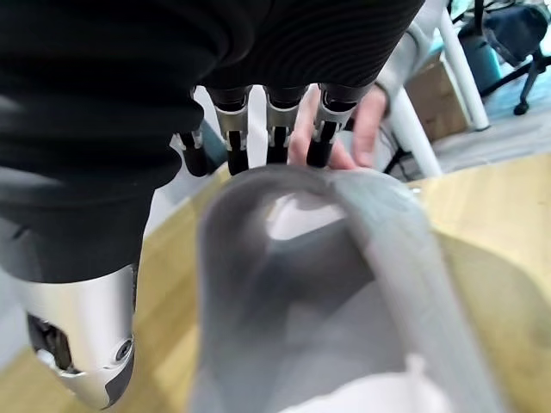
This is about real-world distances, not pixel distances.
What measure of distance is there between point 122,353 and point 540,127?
1591mm

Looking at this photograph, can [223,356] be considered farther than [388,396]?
Yes

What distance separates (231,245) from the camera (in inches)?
6.43

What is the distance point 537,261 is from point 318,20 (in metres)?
0.17

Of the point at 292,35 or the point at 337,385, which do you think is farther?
the point at 337,385

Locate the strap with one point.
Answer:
(345,285)

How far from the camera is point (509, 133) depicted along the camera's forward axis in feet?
3.85

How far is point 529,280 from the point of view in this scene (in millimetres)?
136

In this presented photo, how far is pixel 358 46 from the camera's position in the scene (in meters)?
0.07

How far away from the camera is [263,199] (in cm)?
15.5

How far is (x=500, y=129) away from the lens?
1227 millimetres

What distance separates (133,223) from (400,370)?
5.03 inches

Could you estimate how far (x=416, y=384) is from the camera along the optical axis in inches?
3.95

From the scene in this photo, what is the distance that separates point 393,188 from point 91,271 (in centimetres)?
12.8

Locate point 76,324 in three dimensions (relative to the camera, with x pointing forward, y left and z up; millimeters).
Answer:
(65, 44, -25)

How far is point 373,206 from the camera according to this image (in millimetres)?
124

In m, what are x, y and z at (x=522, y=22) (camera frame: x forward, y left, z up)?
(1.139, -1.123, 0.852)
